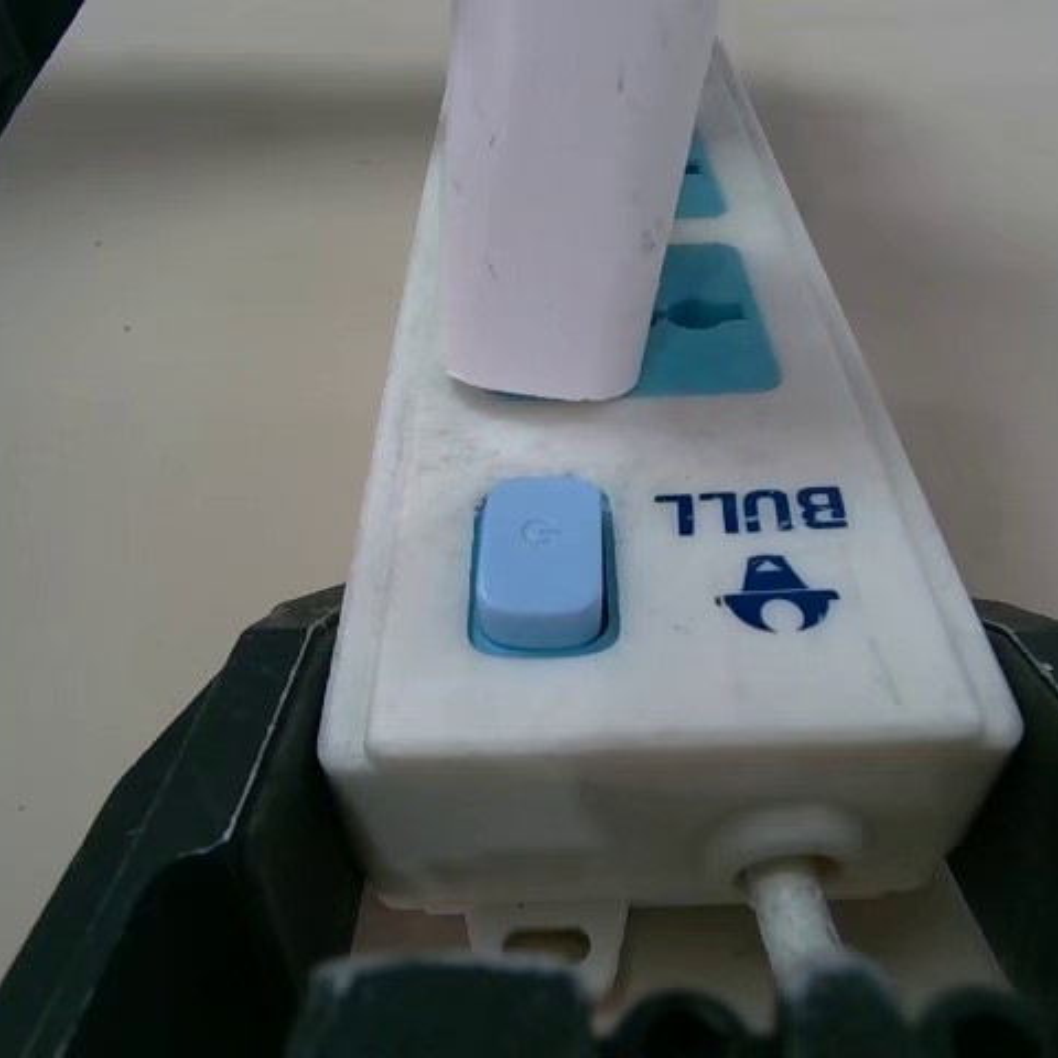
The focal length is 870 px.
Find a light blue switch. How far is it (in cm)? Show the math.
Pixel: (543, 523)
Opposite edges: (477, 563), (602, 563)
Apparent size = 602 - 477 = 125 px
True size ≈ 1.1 cm
Depth = focal length * true size / apparent size = 870 * 1.1 / 125 = 7.7 cm
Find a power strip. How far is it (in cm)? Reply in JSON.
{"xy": [783, 693], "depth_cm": 6.8}
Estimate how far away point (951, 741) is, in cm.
6.6
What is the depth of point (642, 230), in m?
0.083
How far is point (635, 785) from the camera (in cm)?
6.8
